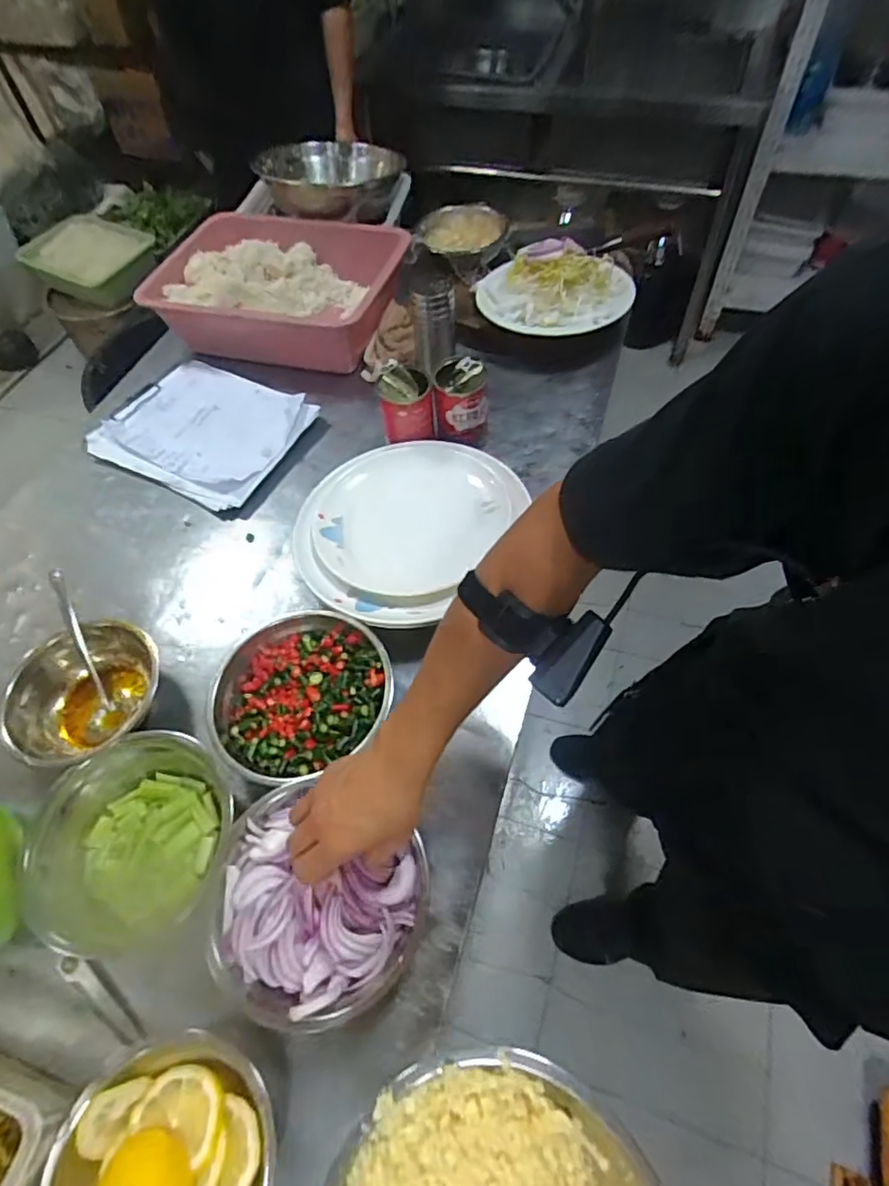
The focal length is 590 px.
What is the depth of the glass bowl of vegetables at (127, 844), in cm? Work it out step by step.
Endpoints: (130, 734), (130, 952)
Actual size ~ 19.9 cm
Size in the image = 952 - 734 = 218 px
Depth = focal length * actual size / size in the image = 590 * 19.9 / 218 = 53.9 cm
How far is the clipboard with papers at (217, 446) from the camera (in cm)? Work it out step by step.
Endpoints: (87, 452), (319, 409)
Actual size ~ 34.9 cm
Size in the image = sqrt((319 - 87)**2 + (452 - 409)**2) = 236 px
Depth = focal length * actual size / size in the image = 590 * 34.9 / 236 = 87.2 cm
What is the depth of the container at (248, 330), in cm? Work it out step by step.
Endpoints: (151, 272), (388, 305)
Actual size ~ 39.6 cm
Size in the image = sqrt((388 - 151)**2 + (305 - 272)**2) = 239 px
Depth = focal length * actual size / size in the image = 590 * 39.6 / 239 = 97.8 cm
